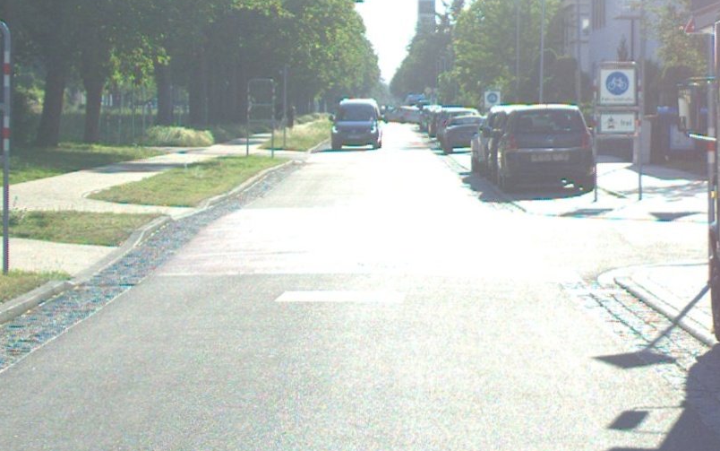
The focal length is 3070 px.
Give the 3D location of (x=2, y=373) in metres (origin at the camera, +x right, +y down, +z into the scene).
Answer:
(-2.03, 0.83, 17.55)

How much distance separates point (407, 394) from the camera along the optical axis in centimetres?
1606

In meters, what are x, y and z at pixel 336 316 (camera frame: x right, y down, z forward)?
(-0.17, 0.65, 22.45)

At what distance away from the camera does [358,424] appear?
47.7 feet

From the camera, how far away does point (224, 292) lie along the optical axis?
82.5 feet

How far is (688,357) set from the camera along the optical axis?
19.2 m

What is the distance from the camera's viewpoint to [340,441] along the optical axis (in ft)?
45.2

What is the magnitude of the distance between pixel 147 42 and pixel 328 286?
179ft

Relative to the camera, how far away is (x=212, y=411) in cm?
1518

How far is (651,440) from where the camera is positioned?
14.2m

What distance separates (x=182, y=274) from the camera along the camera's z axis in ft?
92.1

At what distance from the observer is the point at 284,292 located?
25149mm

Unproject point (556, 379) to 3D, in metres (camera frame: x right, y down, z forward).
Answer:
(1.10, 0.86, 17.16)
